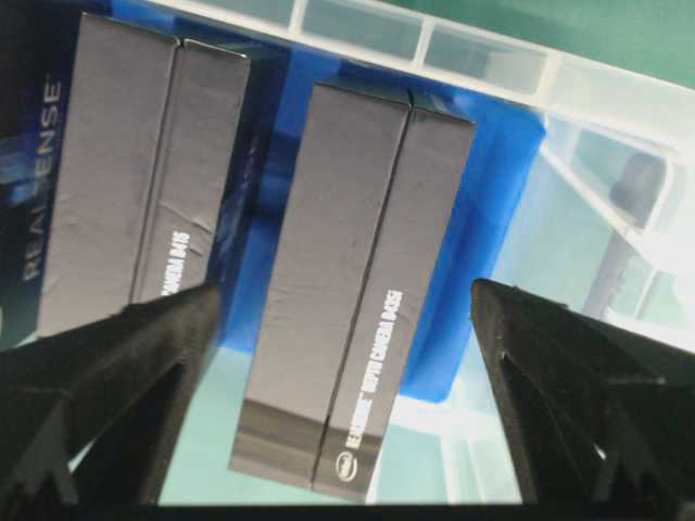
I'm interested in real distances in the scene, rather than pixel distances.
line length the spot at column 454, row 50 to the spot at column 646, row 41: 186 mm.
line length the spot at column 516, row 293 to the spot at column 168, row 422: 71 mm.
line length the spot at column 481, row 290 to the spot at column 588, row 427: 51 mm.
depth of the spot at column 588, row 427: 99 mm.
